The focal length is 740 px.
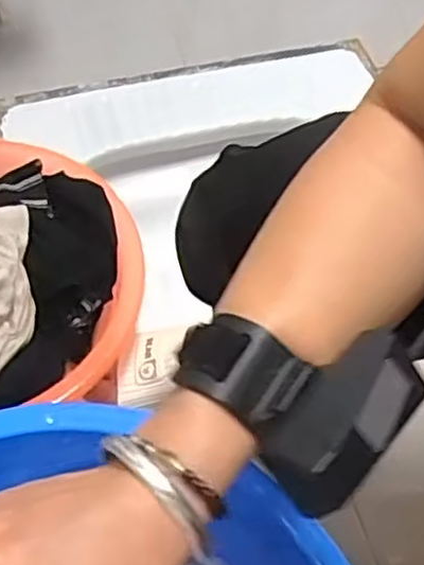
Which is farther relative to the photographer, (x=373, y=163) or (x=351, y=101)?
(x=351, y=101)

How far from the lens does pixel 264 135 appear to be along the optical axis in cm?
102.8

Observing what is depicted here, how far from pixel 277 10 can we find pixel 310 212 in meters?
1.100

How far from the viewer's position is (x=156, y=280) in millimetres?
1083

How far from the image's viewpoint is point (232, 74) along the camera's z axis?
1075mm

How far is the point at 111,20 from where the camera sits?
3.823 ft

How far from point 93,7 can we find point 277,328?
97.7cm

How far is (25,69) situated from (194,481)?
972 millimetres

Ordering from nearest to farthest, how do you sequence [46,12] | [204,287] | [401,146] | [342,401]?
[342,401] < [401,146] < [204,287] < [46,12]

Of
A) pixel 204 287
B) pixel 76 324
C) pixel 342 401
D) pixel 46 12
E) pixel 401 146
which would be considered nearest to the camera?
pixel 342 401

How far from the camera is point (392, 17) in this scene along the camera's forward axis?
55.51 inches

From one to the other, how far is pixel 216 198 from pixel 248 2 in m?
0.942

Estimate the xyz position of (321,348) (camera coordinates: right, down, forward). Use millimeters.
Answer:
(46, 27, 318)

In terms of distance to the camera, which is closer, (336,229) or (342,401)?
(342,401)

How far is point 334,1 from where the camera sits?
4.454 feet

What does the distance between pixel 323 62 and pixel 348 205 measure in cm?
85.7

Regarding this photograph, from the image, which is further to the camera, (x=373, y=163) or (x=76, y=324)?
(x=76, y=324)

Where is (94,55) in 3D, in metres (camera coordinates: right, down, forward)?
(-0.190, -0.368, 1.176)

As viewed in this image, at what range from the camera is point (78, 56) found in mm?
1164

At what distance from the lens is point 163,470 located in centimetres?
27.9

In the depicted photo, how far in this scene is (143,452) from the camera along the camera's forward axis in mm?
286

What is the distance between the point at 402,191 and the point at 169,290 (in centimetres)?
76.7

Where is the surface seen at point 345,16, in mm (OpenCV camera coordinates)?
(249, -501, 1391)
